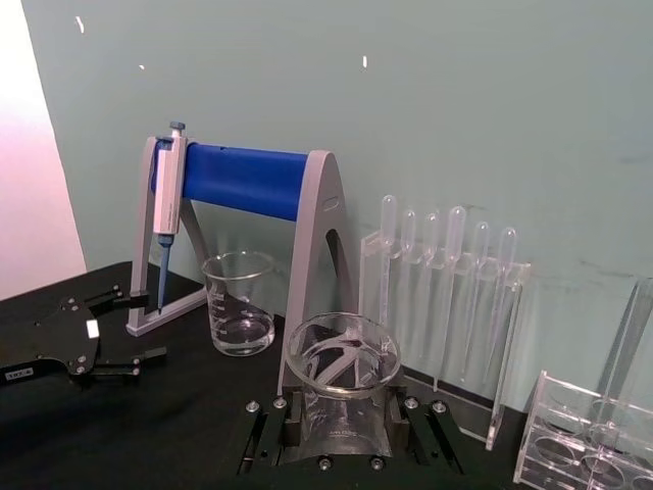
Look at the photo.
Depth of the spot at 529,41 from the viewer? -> That's 332 millimetres.
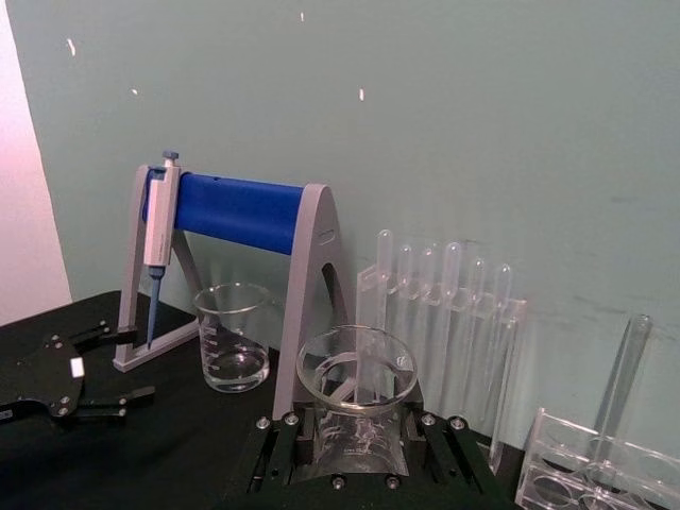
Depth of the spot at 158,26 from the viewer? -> That's 593 millimetres.
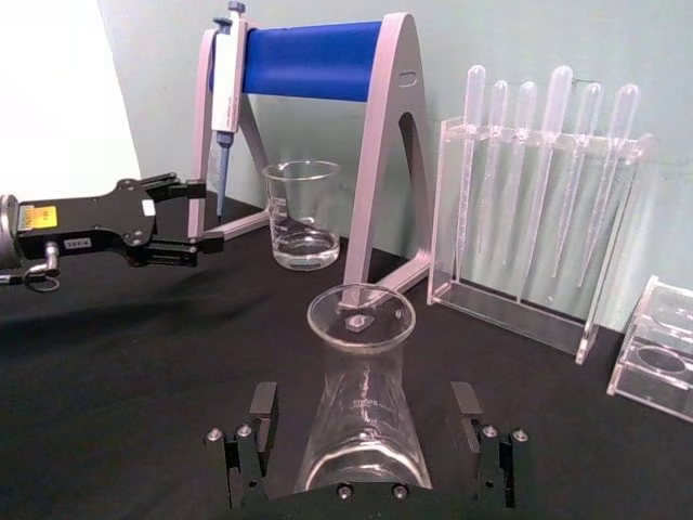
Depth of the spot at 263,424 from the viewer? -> That's 145 millimetres.
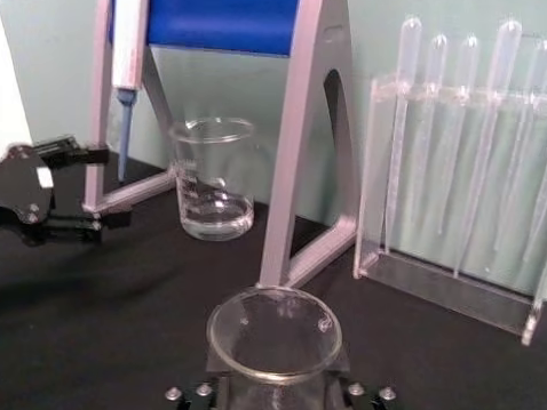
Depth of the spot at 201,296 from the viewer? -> That's 405 millimetres.
